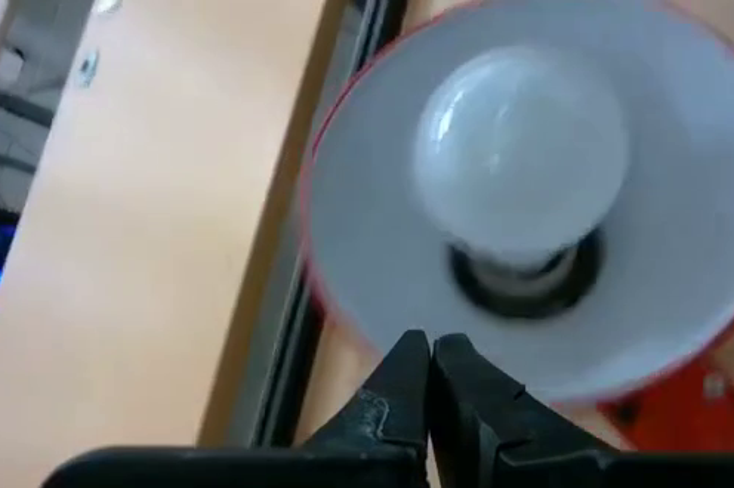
[request] Looking at this photo, what's the depth of the white lightbulb at (x=523, y=139)?
[reply] 0.119 m.
[request] Is the white lightbulb at (x=523, y=139)'s width under 0.08 m?
[reply] Yes.
